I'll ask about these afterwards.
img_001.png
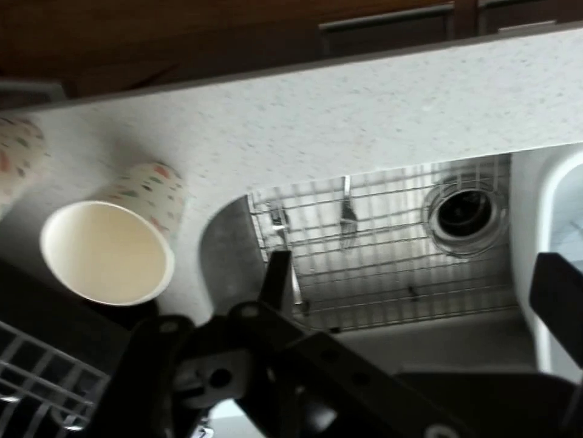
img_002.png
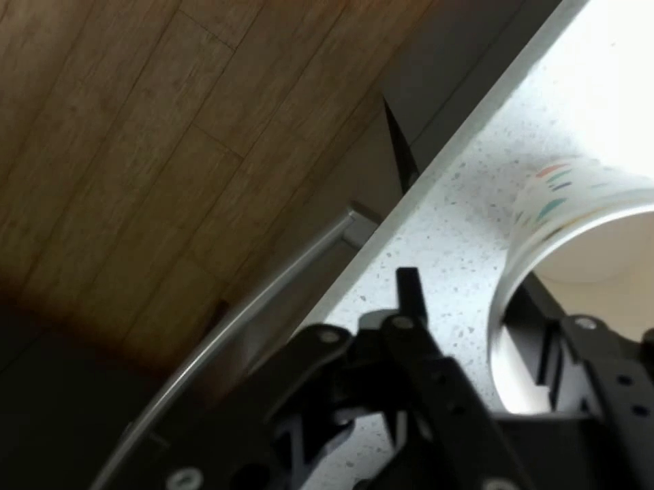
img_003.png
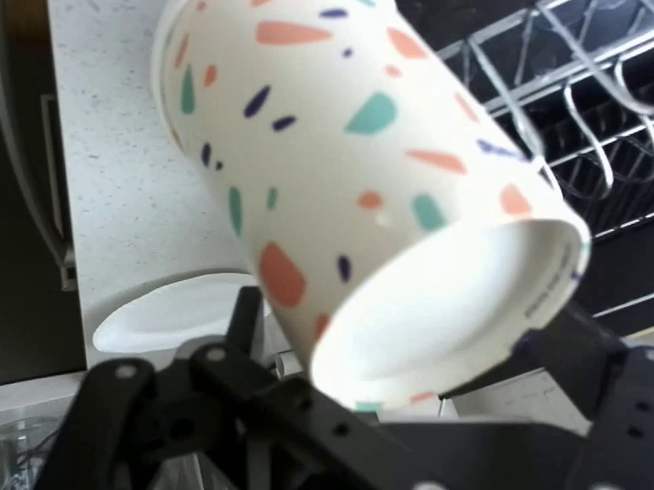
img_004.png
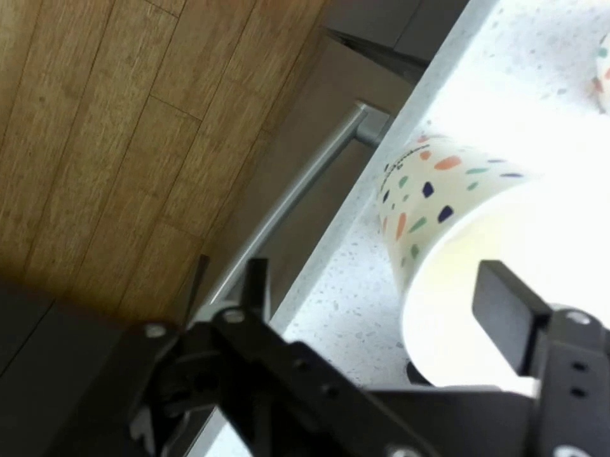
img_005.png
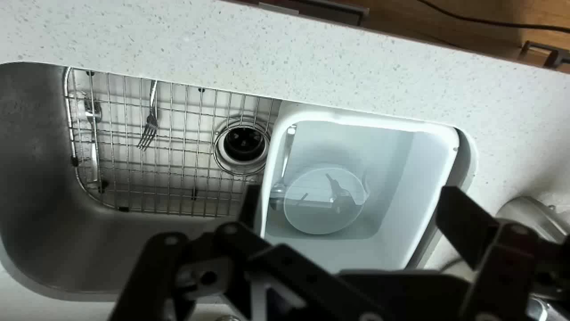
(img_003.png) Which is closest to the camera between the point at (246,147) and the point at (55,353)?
Pretty sure it's the point at (246,147).
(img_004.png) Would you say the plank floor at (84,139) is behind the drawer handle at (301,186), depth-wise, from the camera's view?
yep
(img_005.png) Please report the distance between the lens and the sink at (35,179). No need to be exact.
56 cm or so.
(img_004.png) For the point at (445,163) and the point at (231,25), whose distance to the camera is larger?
Looks like the point at (231,25).
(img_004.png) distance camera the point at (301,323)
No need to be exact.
29 cm from the camera.
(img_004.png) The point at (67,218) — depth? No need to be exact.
Looks like 121 cm.
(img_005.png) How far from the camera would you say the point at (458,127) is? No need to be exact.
The depth is 48 cm.
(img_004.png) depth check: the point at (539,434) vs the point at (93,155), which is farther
That would be the point at (93,155).
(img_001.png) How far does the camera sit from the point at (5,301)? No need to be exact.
Estimated at 40 cm.
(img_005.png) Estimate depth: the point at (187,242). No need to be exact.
Somewhere near 11 cm.
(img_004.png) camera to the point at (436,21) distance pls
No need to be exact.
Around 35 cm.
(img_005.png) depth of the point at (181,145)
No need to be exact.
Close to 69 cm.
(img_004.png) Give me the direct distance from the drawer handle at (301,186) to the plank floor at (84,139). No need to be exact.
It's about 98 cm.
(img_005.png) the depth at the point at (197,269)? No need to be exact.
Maybe 11 cm.
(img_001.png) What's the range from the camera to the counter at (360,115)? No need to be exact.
About 39 cm.
